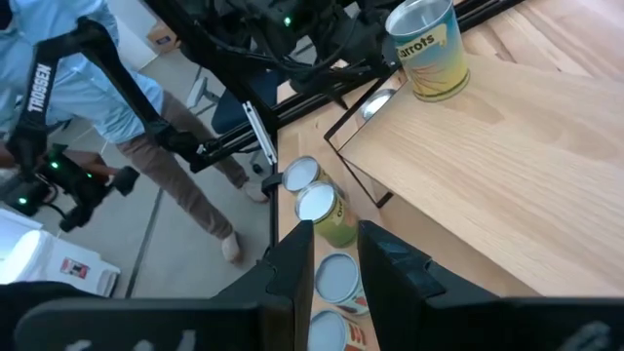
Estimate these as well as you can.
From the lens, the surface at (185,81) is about 3.779 m away.
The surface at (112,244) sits 2.648 m from the camera.
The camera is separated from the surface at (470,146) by 0.318 m.
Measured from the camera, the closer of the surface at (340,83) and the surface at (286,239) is the surface at (286,239).
